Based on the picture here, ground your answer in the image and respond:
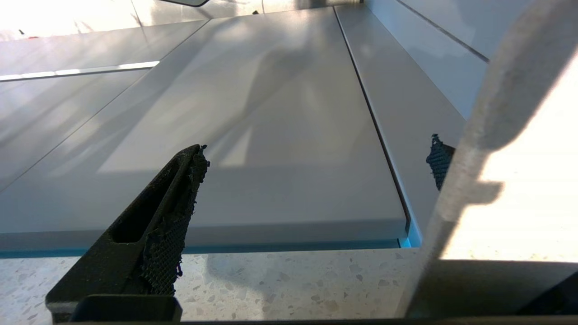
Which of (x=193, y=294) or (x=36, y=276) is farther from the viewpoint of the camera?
(x=36, y=276)

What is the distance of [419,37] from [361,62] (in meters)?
0.075

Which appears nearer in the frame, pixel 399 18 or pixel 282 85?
pixel 282 85

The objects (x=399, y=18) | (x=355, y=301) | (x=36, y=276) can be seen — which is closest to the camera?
(x=355, y=301)

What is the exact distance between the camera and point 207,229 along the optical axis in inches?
7.48

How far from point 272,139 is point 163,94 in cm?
18.9

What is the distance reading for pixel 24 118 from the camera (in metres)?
0.354

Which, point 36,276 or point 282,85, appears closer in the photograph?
point 36,276

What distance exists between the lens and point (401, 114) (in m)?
0.278

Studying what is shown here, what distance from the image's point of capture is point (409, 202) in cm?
19.0

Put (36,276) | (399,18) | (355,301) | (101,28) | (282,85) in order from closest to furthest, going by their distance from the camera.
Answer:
(355,301) → (36,276) → (282,85) → (399,18) → (101,28)

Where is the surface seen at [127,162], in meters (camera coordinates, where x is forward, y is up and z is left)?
(0.255, 0.001, 0.143)

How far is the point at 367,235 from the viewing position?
184mm

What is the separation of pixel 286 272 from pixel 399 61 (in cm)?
34.5

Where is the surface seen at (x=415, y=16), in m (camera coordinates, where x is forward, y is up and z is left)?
(0.371, 0.188, -0.160)

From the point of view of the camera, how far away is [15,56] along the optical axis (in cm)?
61.4

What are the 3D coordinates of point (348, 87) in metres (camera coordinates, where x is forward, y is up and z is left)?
(0.334, 0.086, -0.067)

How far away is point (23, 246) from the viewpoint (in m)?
0.203

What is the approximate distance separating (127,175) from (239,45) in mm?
348

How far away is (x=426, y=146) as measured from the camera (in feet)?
0.774

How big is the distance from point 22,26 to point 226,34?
25.04 inches

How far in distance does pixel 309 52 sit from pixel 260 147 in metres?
0.252

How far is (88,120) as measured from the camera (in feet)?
1.097
